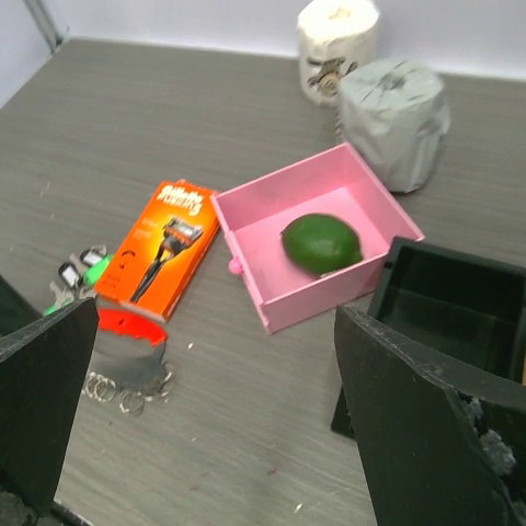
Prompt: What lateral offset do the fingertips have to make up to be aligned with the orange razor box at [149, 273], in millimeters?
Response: left by 81

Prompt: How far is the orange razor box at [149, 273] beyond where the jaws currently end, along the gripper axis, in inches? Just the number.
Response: 9

